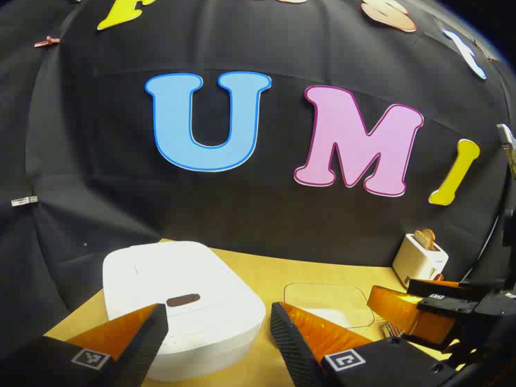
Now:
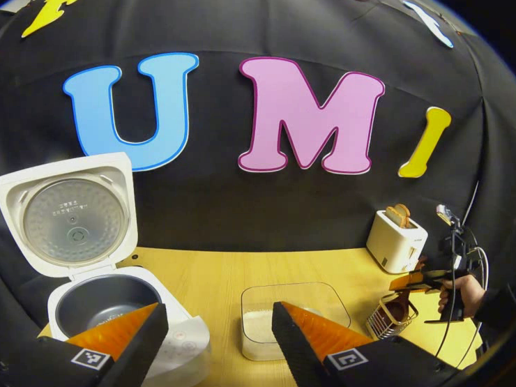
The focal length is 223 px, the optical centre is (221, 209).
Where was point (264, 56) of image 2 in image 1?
[325, 85]
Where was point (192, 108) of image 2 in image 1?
[262, 123]
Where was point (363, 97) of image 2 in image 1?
[404, 127]
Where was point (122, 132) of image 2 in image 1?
[196, 134]
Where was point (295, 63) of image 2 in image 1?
[350, 93]
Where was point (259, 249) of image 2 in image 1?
[297, 258]
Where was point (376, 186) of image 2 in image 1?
[407, 210]
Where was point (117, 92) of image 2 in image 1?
[196, 99]
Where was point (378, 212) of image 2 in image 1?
[407, 235]
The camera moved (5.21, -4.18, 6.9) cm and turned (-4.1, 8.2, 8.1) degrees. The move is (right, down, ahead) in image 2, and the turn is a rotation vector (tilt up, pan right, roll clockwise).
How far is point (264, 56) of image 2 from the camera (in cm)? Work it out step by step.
Same point in image 1: (325, 85)
Lens distortion: too large to triangulate
Depth by eye ≈ 35.8 cm
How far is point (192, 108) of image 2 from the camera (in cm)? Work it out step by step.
Same point in image 1: (262, 123)
Lens distortion: too large to triangulate
Depth by eye ≈ 43.5 cm
